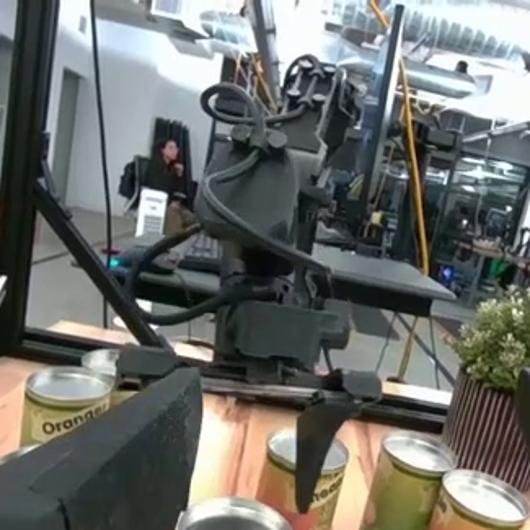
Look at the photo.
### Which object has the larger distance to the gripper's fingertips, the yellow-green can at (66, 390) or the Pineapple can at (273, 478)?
yellow-green can

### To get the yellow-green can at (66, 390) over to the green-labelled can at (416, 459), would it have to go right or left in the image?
right

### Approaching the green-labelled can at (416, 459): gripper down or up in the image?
down

